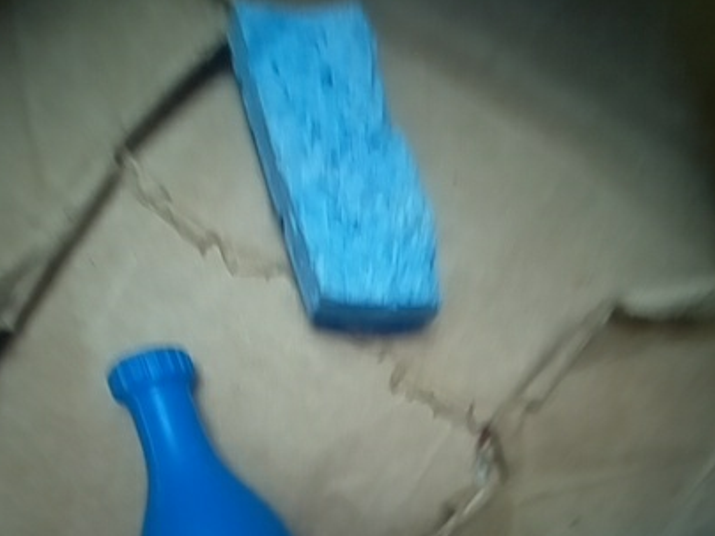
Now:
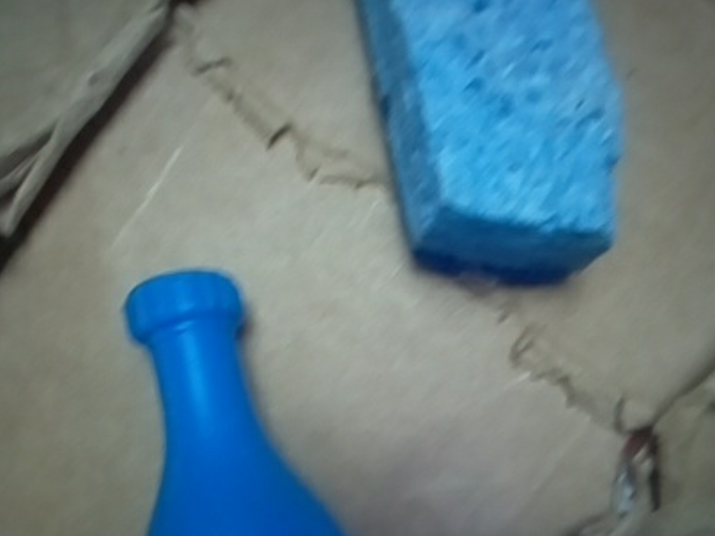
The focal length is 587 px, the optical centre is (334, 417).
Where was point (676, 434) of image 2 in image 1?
[507, 430]
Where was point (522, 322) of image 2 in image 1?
[395, 361]
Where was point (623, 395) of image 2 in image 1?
[471, 405]
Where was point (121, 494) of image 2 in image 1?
[113, 515]
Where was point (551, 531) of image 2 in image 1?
[431, 508]
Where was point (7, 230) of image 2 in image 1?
[12, 327]
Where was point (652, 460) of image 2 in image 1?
[493, 449]
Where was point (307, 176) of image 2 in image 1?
[230, 271]
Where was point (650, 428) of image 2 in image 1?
[488, 428]
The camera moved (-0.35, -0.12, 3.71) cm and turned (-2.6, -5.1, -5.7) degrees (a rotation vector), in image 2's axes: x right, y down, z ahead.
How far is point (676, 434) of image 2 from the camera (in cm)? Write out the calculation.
Same point in image 1: (507, 430)
Lens distortion: too large to triangulate
Estimated depth ≈ 9.1 cm
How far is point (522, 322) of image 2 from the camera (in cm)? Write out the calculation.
Same point in image 1: (395, 361)
Lens distortion: small
Without the rotation = (395, 361) rotated by (2.6, 5.1, 5.7) degrees = (456, 342)
Disparity in x = 456 - 522 = -66 px
Pixels from centre = 456 - 334 = 122 px
Depth = (focal length · move right - pixels from centre · move ahead) / disparity = (587 · (-0.35) - 122 · 3.71) / (-66) = (-205.45 - 452.62) / (-66) = -658.07 / (-66) = 10.0 cm
